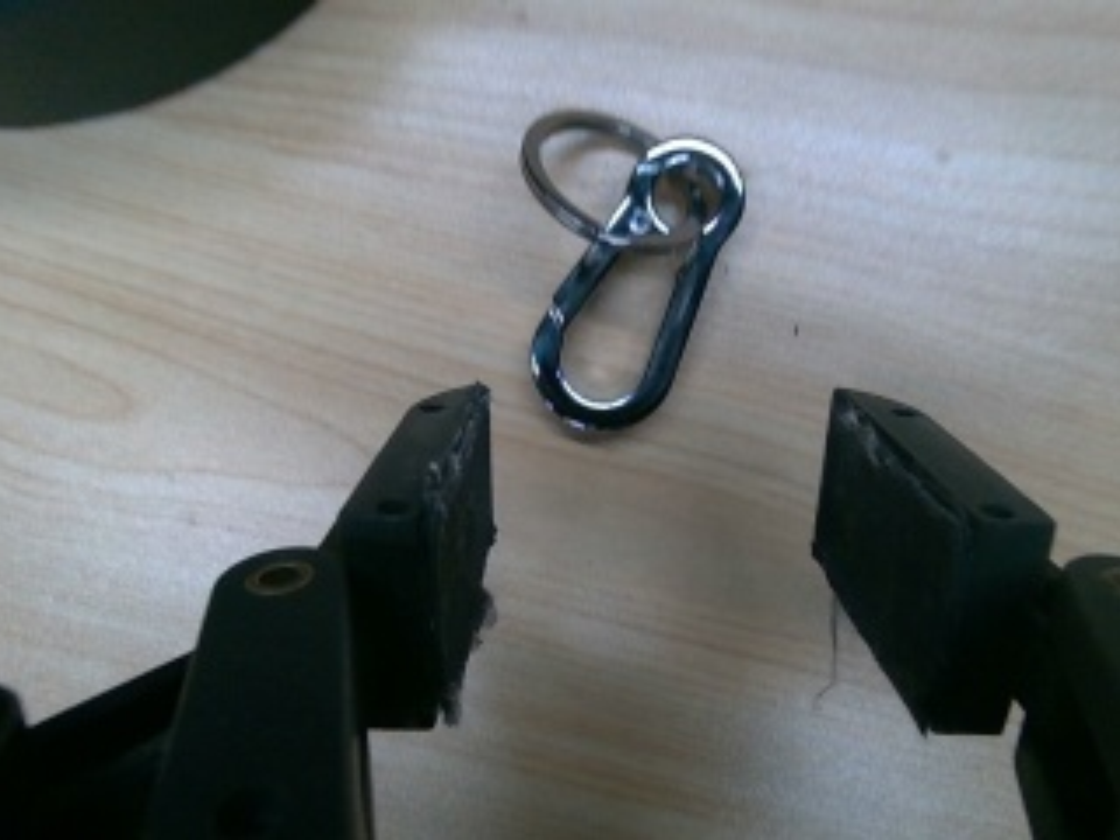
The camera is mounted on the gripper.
Question: Please check if the carabiner at (691, 159)'s width goes beyond 40 mm.
A: No
B: Yes
Answer: A

Question: Please tell me the depth of the carabiner at (691, 159) as seen from the camera.
A: 79 mm
B: 32 mm
C: 51 mm
D: 123 mm
Answer: D

Question: Give me the longest visible dimension of the carabiner at (691, 159).
A: 74 mm
B: 51 mm
Answer: B

